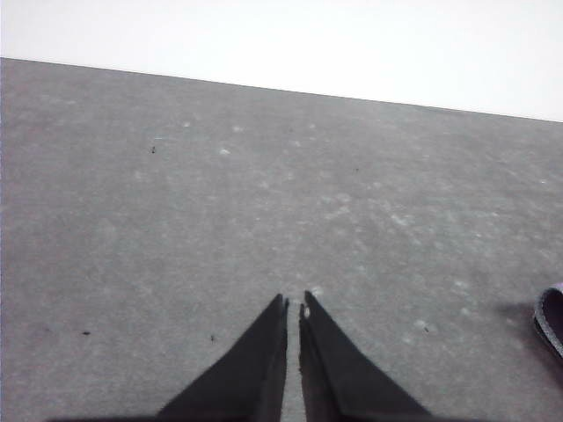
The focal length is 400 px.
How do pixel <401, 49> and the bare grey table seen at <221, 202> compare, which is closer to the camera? the bare grey table seen at <221, 202>
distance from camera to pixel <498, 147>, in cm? around 64.3 cm
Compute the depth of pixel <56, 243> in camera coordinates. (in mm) around 297 mm
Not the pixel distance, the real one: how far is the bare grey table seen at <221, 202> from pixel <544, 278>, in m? around 0.304 m
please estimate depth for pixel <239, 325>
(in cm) around 26.1 cm
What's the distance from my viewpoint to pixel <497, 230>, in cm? around 41.9 cm
